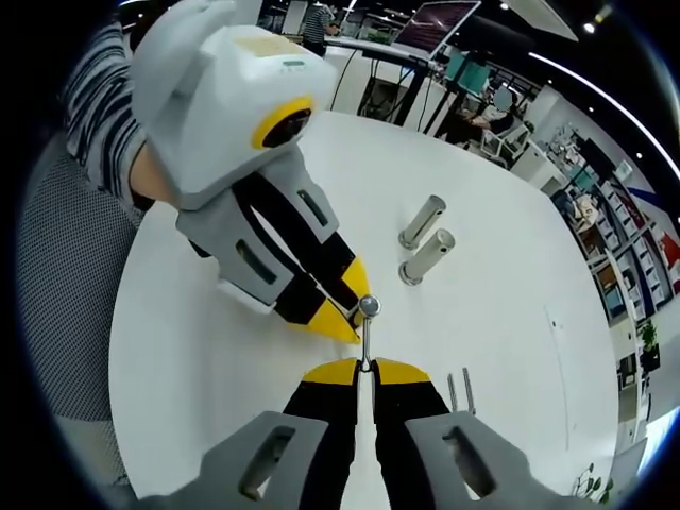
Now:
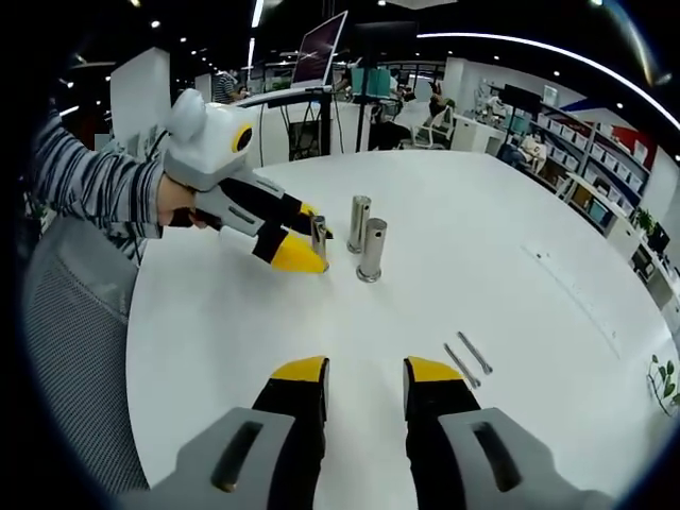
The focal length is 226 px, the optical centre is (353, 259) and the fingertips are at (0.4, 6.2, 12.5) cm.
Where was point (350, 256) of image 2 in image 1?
[398, 248]
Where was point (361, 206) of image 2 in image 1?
[435, 209]
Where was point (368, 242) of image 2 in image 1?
[429, 251]
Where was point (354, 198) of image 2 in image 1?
[431, 197]
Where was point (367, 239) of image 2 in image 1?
[430, 248]
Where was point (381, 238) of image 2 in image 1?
[444, 253]
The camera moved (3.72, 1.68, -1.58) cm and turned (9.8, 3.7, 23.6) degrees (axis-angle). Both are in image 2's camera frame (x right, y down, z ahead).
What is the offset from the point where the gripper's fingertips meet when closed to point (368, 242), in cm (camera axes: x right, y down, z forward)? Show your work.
In image 1: (429, 251)
Lens distortion: small
Corrected for the turn = (429, 251) rotated by (-9.8, -3.7, -23.6) degrees = (412, 262)
Parallax in x = 412 − 368 = 44 px
Pixels from centre = 412 − 353 = 59 px
Depth = (focal length × move right − pixels from centre × move ahead) ÷ parallax = (226 × 3.72 − 59 × (-1.58)) ÷ 44 = (840.72 − (-93.22)) ÷ 44 = 933.94 ÷ 44 = 21.2 cm
Right of the camera = (x − centre x) × depth ÷ focal length = (368 − 353) × 21.2 ÷ 226 = 1.4 cm
Down from the camera = (y − centre y) × depth ÷ focal length = (242 − 259) × 21.2 ÷ 226 = -1.6 cm
Offset = (right, down, depth) − fingertips = (1.4, -1.6, 21.2) − (0.4, 6.2, 12.5) = (1.0, -7.8, 8.7) cm
Between the fingers? no
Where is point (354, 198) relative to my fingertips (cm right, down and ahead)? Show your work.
In image 1: (431, 197)
Lens distortion: too large to triangulate
Estimated depth ≈ 22.9 cm
Right of the camera ≈ 0.1 cm
Down from the camera ≈ -6.4 cm
Offset = (right, down, depth) − fingertips = (0.1, -6.4, 22.9) − (0.4, 6.2, 12.5) = (-0.3, -12.6, 10.4) cm
Between the fingers? no
